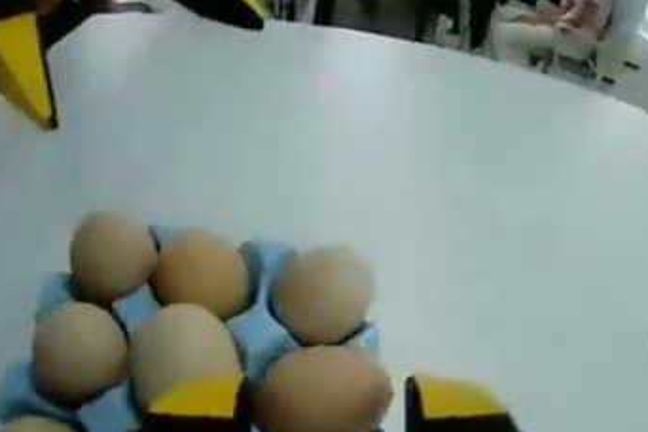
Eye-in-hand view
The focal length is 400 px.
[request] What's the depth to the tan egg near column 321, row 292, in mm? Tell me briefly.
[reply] In camera coordinates, the tan egg near column 321, row 292 has a depth of 149 millimetres.
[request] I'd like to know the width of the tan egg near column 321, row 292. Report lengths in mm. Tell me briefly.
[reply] The width across the tan egg near column 321, row 292 works out to 38 millimetres.
